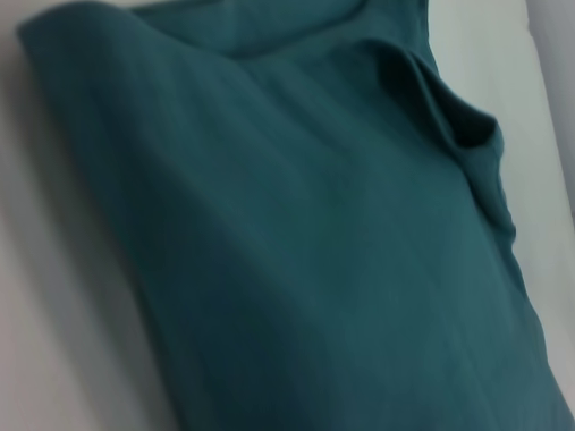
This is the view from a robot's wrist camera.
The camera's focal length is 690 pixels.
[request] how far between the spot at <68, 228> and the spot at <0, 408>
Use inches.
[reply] about 2 inches
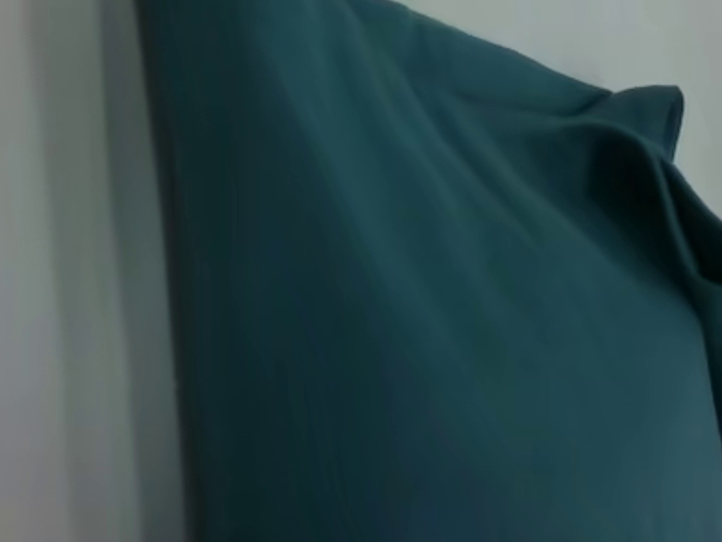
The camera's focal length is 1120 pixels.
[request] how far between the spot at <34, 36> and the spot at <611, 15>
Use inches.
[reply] about 13 inches
